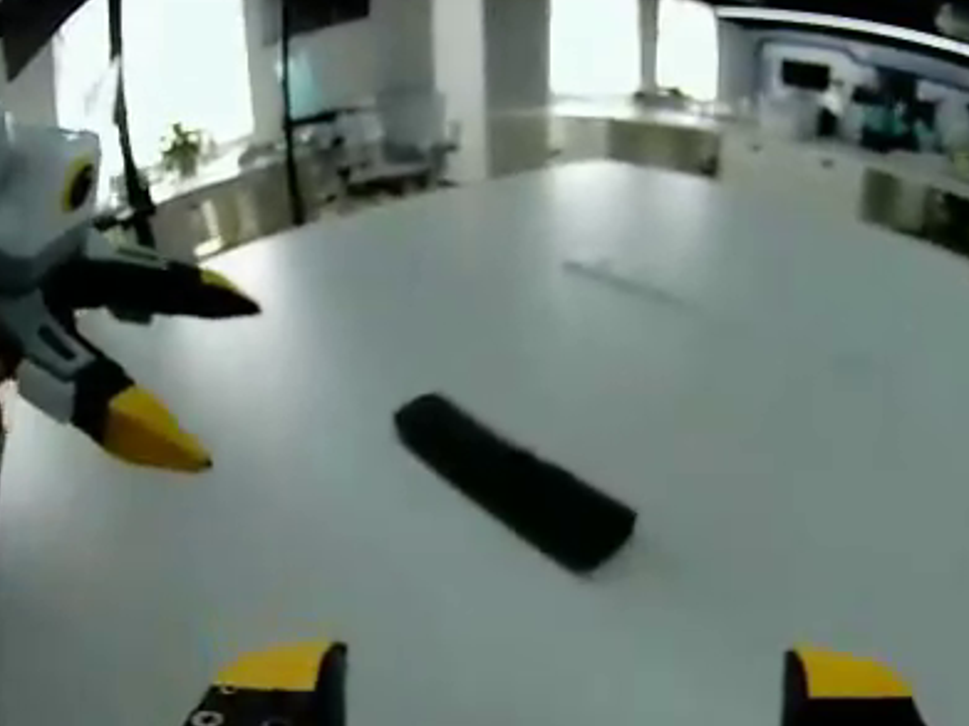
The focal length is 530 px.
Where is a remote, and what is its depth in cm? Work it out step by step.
Pixel: (514, 484)
Edges: (489, 514), (527, 450)
Apparent size = √((527 - 489)² + (514 - 450)²) = 74 px
Real size ≈ 3.8 cm
Depth = focal length × real size / apparent size = 530 × 3.8 / 74 = 27.2 cm
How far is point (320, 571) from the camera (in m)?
0.213
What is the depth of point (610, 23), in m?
3.792
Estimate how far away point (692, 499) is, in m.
0.257
